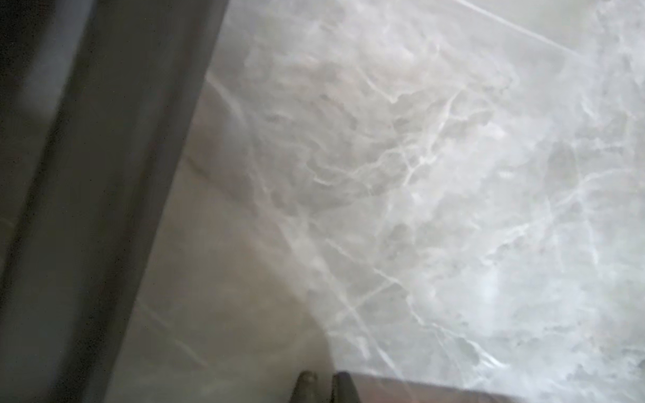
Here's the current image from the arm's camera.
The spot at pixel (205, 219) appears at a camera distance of 9.3 cm.
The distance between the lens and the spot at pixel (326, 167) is 10.0 cm.
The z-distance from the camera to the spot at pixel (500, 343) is 11.3 cm.
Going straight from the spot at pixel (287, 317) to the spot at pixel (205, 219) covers 3.3 cm.
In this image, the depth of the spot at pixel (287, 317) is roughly 9.8 cm.
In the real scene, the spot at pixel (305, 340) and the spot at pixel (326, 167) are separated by 4.5 cm, point to point.
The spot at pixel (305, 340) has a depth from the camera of 9.9 cm.
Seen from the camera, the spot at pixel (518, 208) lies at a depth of 11.4 cm.
